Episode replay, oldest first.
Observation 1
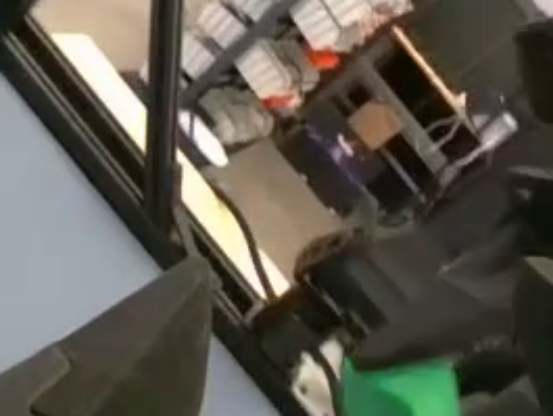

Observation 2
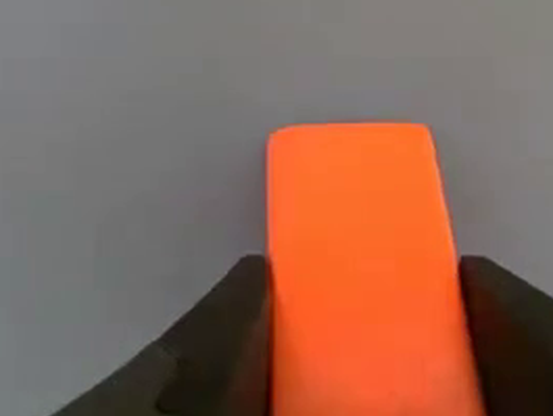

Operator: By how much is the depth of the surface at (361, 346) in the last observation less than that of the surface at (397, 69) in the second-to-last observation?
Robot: 377.7 cm
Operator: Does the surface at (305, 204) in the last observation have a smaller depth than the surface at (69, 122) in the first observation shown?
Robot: yes
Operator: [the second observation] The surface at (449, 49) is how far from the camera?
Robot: roughly 12.1 cm
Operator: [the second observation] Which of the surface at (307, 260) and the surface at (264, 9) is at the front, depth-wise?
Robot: the surface at (307, 260)
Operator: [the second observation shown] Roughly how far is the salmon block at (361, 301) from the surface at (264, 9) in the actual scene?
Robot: roughly 5.6 cm
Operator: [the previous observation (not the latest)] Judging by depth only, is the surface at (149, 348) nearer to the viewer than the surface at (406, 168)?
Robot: yes
